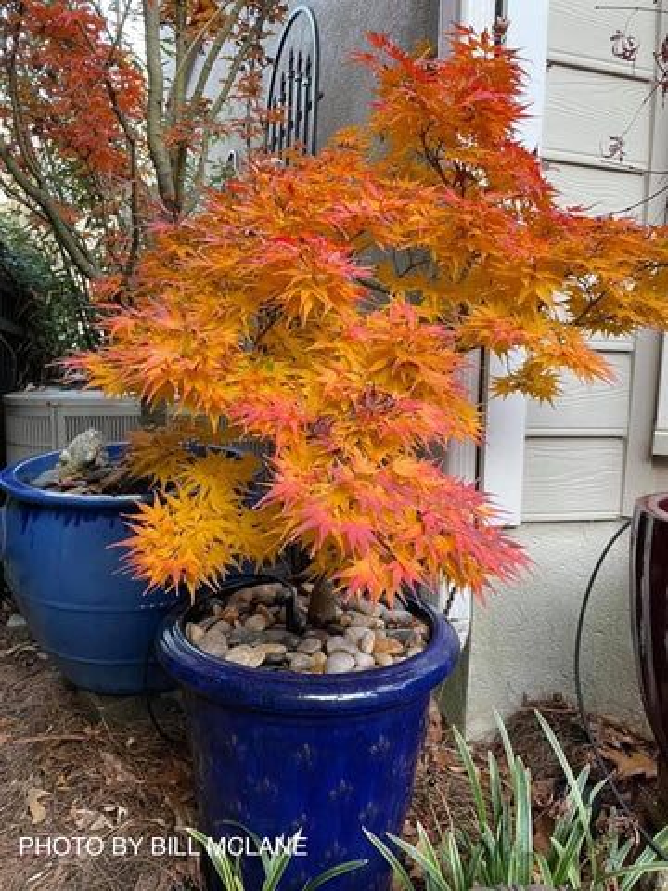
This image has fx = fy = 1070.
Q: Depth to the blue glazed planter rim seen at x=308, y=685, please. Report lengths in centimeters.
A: around 148.3 cm
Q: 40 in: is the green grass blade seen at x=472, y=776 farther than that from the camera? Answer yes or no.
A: yes
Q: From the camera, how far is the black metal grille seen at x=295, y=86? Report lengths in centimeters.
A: around 311.4 cm
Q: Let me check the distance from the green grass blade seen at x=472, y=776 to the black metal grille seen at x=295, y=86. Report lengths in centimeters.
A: around 219.8 cm
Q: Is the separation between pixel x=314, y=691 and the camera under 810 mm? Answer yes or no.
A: no
